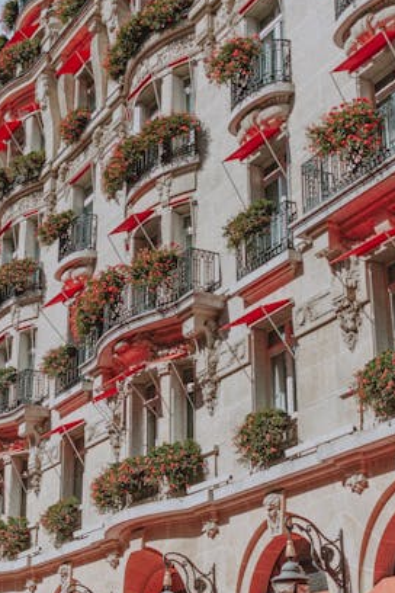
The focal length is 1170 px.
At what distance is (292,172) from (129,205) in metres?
5.60

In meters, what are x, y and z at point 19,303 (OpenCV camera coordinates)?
(-4.73, 0.17, 31.01)

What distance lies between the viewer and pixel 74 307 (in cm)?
2655

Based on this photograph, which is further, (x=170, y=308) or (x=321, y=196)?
(x=170, y=308)

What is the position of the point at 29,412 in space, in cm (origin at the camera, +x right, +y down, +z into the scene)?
(-414, 284, 2889)

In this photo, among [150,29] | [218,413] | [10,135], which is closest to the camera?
[218,413]

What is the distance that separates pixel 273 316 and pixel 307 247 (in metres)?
1.48

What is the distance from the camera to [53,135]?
3192cm

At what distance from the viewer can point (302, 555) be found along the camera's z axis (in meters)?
18.6

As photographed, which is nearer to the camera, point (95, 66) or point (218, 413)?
point (218, 413)

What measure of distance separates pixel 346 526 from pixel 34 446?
13699 millimetres

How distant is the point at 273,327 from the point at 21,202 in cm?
1489

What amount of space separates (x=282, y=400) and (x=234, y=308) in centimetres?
214

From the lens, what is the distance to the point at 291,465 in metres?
18.1

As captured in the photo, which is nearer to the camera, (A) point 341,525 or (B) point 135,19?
(A) point 341,525

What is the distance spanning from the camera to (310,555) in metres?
18.5

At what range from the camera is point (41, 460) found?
28.8 metres

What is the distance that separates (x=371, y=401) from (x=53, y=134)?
1765cm

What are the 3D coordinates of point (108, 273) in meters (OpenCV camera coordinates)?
(-1.86, -0.47, 24.23)

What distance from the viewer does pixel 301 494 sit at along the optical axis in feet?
59.7

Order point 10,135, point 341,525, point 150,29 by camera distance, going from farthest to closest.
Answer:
point 10,135 → point 150,29 → point 341,525

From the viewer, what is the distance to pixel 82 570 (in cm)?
2461

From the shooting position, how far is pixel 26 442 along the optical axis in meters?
29.7
